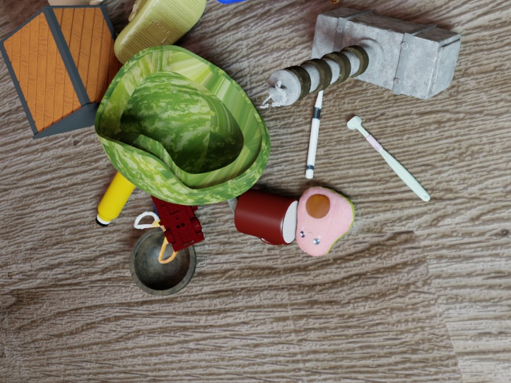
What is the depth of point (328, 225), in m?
0.95
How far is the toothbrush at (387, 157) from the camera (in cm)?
92.0
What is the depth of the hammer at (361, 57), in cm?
77.5
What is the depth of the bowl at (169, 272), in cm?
115.8
